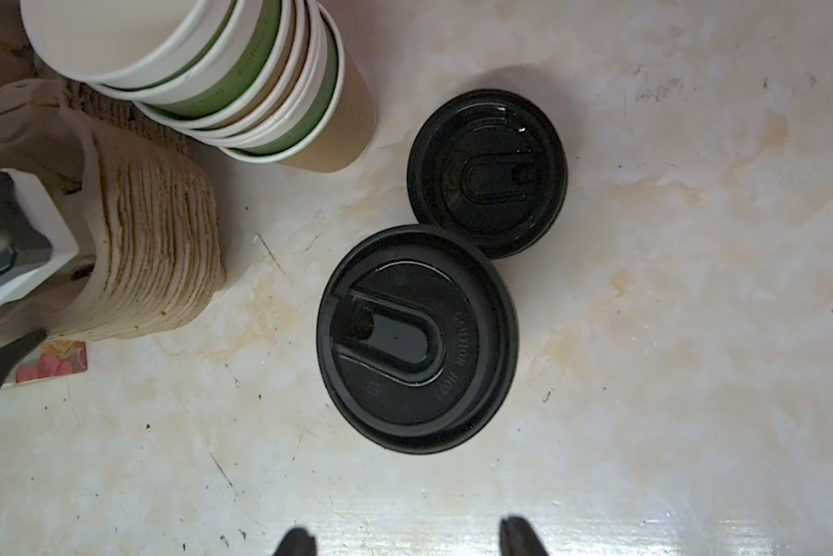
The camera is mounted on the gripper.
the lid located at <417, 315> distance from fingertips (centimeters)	13.8
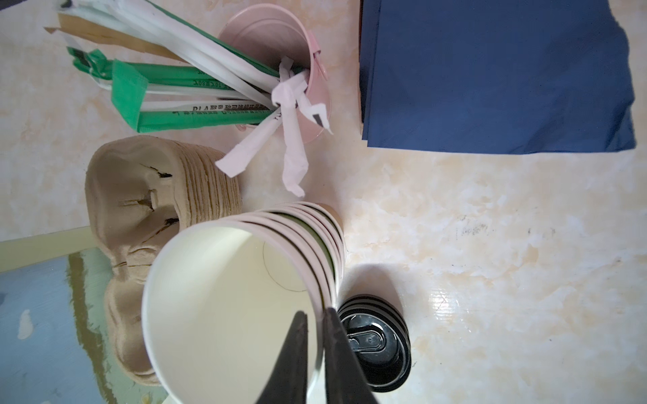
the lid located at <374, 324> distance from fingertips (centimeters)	21.0
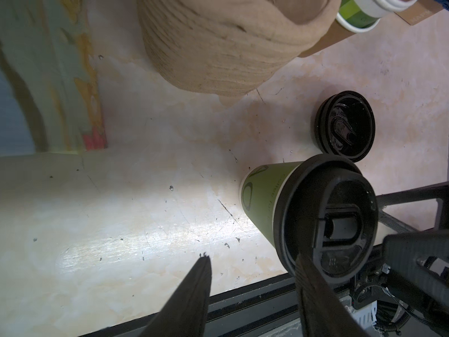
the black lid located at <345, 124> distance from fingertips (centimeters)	24.5
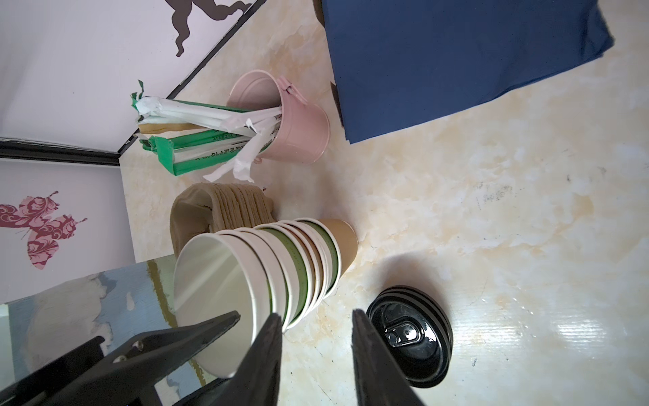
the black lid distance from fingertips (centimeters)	21.6
